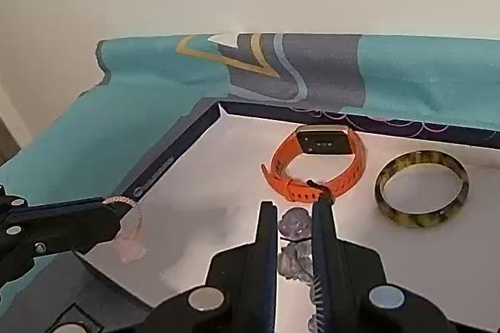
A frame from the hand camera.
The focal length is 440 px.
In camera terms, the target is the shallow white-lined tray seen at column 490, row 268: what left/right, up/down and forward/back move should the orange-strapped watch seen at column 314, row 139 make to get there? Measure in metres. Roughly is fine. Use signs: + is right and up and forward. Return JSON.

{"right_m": 0.09, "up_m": -0.06, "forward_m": -0.11}

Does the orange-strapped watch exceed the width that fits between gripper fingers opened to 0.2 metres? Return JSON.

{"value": false}

